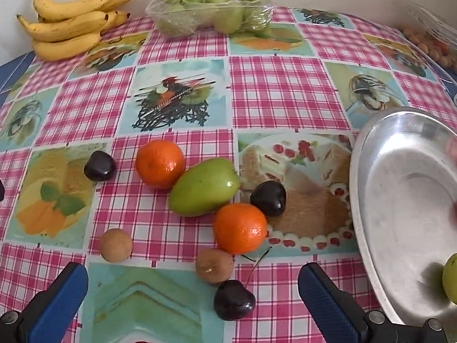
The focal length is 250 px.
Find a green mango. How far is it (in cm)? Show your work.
Position in the image: (207, 186)
Endpoints: (168, 206), (236, 172)
Size in pixels = √((236 − 168)² + (206 − 172)²) = 76 px
Real size ≈ 5.5 cm
Distance from the camera = focal length × real size ÷ size in pixels = 250 × 5.5 ÷ 76 = 18.1 cm
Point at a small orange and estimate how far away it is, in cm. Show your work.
Position in the image: (238, 224)
Endpoints: (212, 228), (266, 228)
Size in pixels = 266 − 212 = 54 px
Real size ≈ 3.6 cm
Distance from the camera = focal length × real size ÷ size in pixels = 250 × 3.6 ÷ 54 = 16.7 cm
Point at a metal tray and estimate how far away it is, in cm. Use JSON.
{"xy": [399, 243], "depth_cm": 15.5}
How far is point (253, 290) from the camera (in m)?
0.166
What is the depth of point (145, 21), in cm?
38.6
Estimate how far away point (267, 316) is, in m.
0.156
